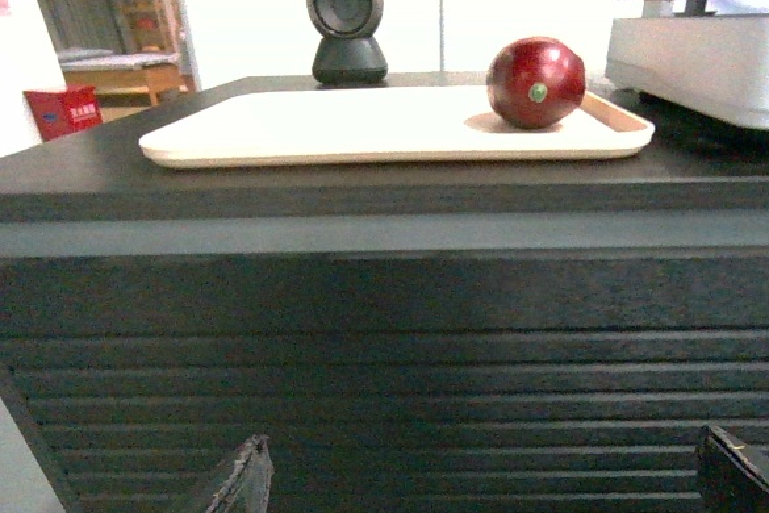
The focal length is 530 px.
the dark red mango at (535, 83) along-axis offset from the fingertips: 0.296 m
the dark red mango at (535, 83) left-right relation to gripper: right
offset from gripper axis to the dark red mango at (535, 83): right by 0.061 m, up by 0.031 m
